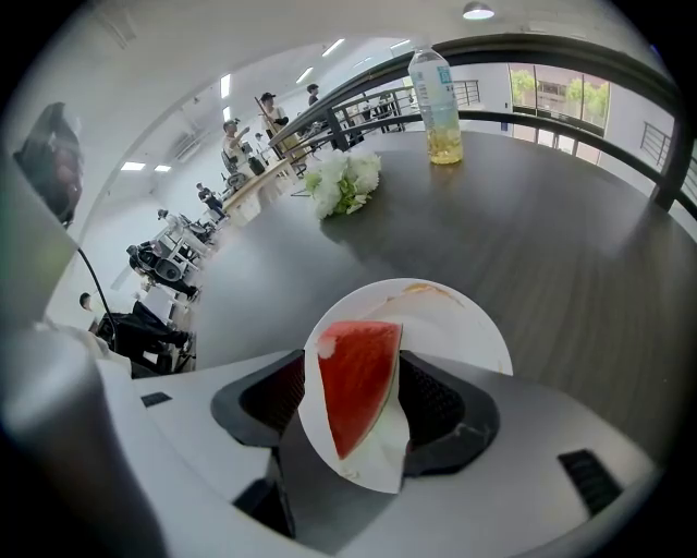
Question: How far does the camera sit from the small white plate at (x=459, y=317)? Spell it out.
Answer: One hundred nine millimetres.

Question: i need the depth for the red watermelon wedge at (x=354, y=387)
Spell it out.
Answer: Eighty-four millimetres.

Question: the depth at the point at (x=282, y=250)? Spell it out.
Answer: Two hundred seventy-seven millimetres.

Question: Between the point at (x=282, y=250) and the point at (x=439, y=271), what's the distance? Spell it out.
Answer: Two hundred forty-six millimetres.

